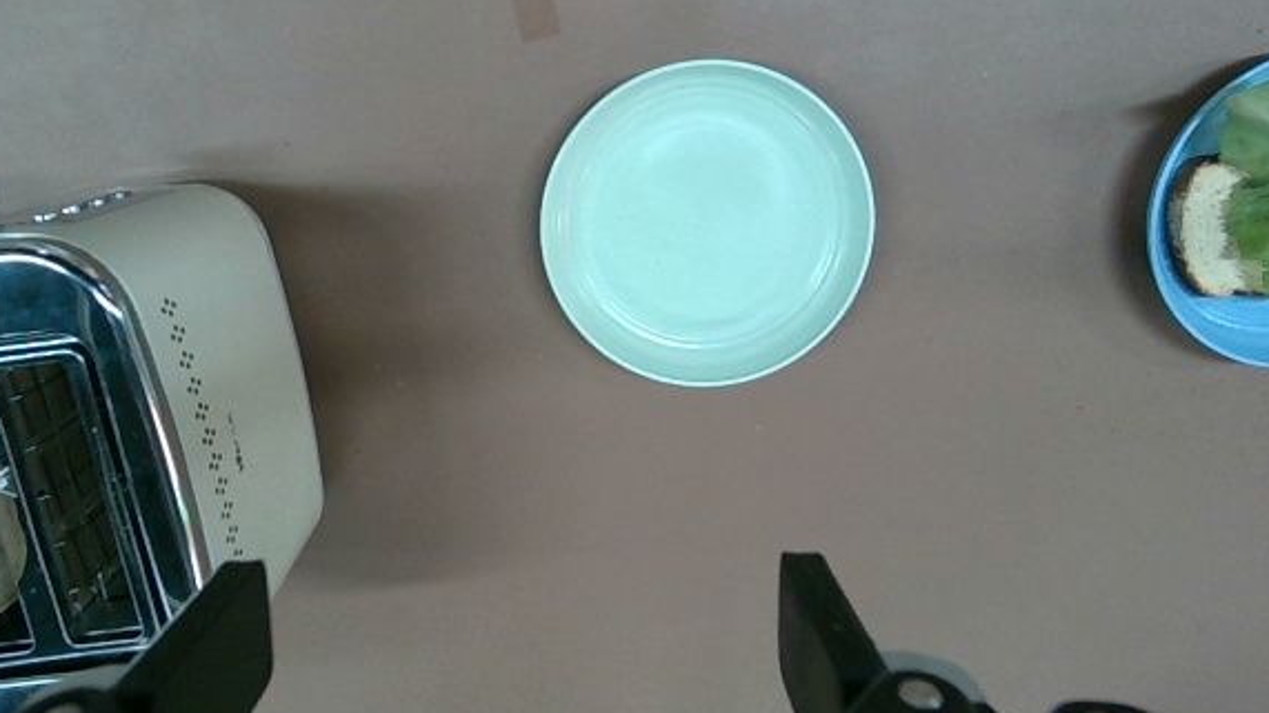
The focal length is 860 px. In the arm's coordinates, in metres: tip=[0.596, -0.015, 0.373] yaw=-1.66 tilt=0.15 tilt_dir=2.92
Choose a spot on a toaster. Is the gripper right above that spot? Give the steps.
Toaster: at (232, 376)
Going straight down, the gripper lands at: (579, 210)
Gap right in the image ≈ -0.175 m
Gap up in the image ≈ -0.064 m
Image right, in the arm's axes = (cos(yaw), sin(yaw)) = (cos(-1.66), sin(-1.66)) = (-0.089, -0.996)
Image up, in the arm's axes = (-sin(yaw), cos(yaw)) = (0.996, -0.089)
Move = gap right × image right + gap up × image up = -0.175 × (-0.089, -0.996) + (-0.064) × (0.996, -0.089) = (-0.048, 0.180) m
Goal = tip + move = (0.596, -0.015) + (-0.048, 0.180) = (0.548, 0.165) m
Distance to move = √((-0.048)² + 0.180²) = 0.186 m
Lined up (within 0.02 m)? 0.186 ≥ 0.02, so no
